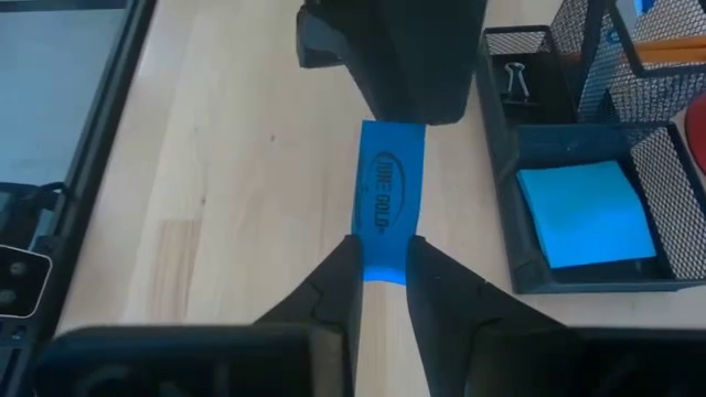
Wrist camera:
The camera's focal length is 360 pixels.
Question: So how far away from us is the organizer near (502, 165) in this picture?
Answer: 260 mm

Question: So how far away from us is the binder clip near (513, 76) in this picture?
Answer: 303 mm

Question: So how far away from us is the spot at pixel (309, 358) in this picture?
Answer: 41 mm

Question: So how far away from us is the spot at pixel (198, 242) in this picture?
Answer: 270 mm

Question: So how far away from us is the spot at pixel (534, 283) in this picture?
Answer: 219 mm

